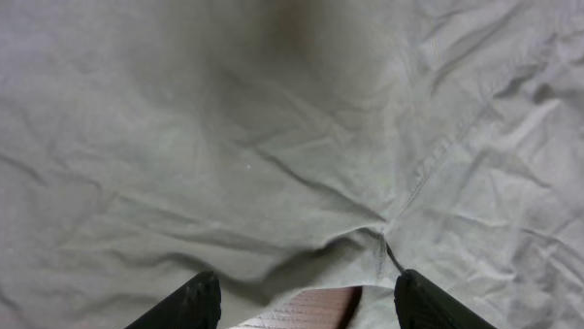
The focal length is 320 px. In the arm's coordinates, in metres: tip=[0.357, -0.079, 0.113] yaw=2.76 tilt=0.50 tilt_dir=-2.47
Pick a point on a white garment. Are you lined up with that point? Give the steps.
White garment: pixel (234, 134)
Where the gripper would land: (259, 219)
Error right in the picture ≈ -0.017 m
Error up in the picture ≈ 0.057 m
Picture right, in the arm's axes = (cos(yaw), sin(yaw)) = (cos(2.76), sin(2.76)) = (-0.928, 0.372)
Picture up, in the arm's axes = (-sin(yaw), cos(yaw)) = (-0.372, -0.928)
Move = error right * picture right + error up * picture up = -0.017 * (-0.928, 0.372) + 0.057 * (-0.372, -0.928) = (-0.005, -0.059) m
Goal = tip + move = (0.357, -0.079) + (-0.005, -0.059) = (0.352, -0.138) m
Distance to move = sqrt((-0.005)^2 + (-0.059)^2) = 0.059 m
Lined up (within 0.02 m)? 0.059 >= 0.02, so no
